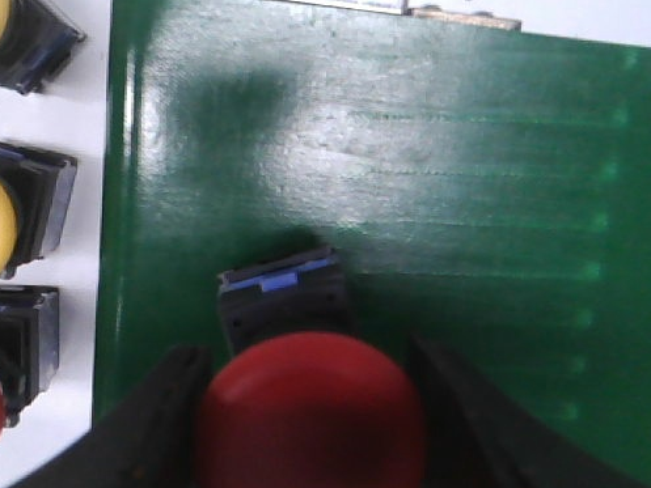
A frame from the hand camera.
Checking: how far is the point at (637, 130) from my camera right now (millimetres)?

187 millimetres, roughly.

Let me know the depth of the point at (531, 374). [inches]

I'd say 7.8 inches.

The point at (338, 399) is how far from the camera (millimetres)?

Estimated at 104 millimetres.

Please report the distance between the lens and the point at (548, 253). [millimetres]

Somewhere near 191 millimetres.

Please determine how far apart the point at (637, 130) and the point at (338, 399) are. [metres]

They're about 0.133 metres apart.

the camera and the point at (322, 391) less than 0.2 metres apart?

Yep.

